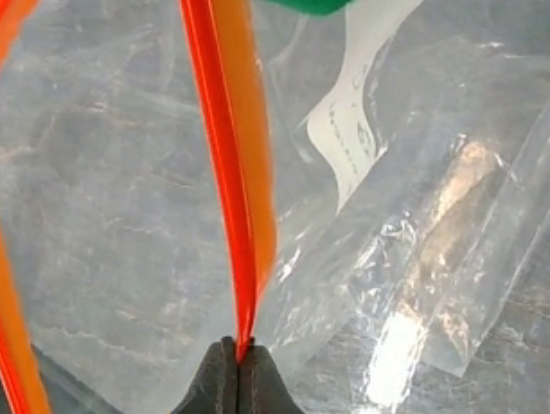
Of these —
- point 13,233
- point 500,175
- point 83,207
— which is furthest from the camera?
point 13,233

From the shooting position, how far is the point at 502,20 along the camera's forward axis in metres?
0.330

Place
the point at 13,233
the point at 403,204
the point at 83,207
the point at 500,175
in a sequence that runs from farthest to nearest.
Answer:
the point at 13,233, the point at 83,207, the point at 403,204, the point at 500,175

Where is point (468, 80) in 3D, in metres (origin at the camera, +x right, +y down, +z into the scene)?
(0.090, -0.059, 0.338)

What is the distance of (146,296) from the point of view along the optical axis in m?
0.446

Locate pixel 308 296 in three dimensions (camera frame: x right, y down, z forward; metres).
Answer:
(0.018, 0.049, 0.383)

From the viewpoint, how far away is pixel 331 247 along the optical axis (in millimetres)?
375

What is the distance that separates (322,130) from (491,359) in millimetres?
144

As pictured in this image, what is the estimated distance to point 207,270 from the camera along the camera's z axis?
0.420 meters

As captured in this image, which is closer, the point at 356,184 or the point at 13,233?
the point at 356,184

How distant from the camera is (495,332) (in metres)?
0.328

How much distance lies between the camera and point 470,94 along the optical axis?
1.105 ft

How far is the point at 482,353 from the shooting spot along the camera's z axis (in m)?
0.331

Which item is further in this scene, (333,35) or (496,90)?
(333,35)

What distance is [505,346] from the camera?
326mm

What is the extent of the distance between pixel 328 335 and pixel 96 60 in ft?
0.792

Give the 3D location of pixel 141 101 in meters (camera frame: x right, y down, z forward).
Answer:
(-0.085, -0.066, 0.450)

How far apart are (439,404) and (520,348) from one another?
4.9 centimetres

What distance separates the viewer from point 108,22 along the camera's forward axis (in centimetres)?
46.4

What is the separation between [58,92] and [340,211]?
0.236 meters

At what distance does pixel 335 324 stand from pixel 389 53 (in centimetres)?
14.2

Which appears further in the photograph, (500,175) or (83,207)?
(83,207)

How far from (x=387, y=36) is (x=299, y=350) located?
0.171 meters
